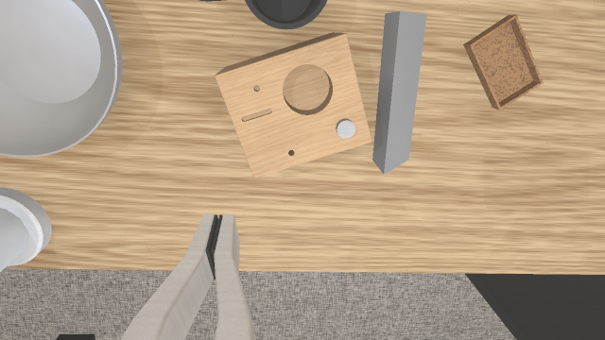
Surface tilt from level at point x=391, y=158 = 47°
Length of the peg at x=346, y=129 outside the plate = 7 mm
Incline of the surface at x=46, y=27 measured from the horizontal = 0°
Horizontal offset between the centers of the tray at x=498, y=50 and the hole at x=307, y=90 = 212 mm
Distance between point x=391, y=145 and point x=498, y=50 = 152 mm
